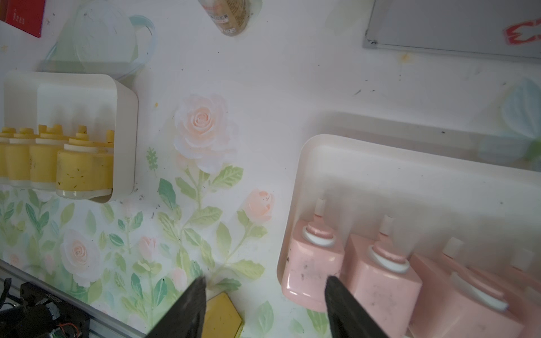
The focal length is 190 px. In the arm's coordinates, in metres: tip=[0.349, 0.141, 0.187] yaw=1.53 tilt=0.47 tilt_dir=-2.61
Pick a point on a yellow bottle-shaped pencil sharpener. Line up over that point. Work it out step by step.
Yellow bottle-shaped pencil sharpener: pixel (51, 140)
Where the gripper would land: (299, 206)
Offset right in the picture ≈ -0.350 m
Offset up in the picture ≈ 0.085 m
Picture right, in the arm's axes = (cos(yaw), sin(yaw)) = (cos(1.53), sin(1.53)) = (0.041, 0.999)
Picture up, in the arm's axes = (-sin(yaw), cos(yaw)) = (-0.999, 0.041)
Move = offset right × picture right + offset up × picture up = -0.350 × (0.041, 0.999) + 0.085 × (-0.999, 0.041) = (-0.099, -0.346) m
Target = tip + move = (0.349, 0.141) + (-0.099, -0.346) = (0.250, -0.205) m
Distance to move = √((-0.099)² + (-0.346)²) = 0.360 m
Lined up to begin with (within 0.02 m)? 0.360 ≥ 0.02, so no
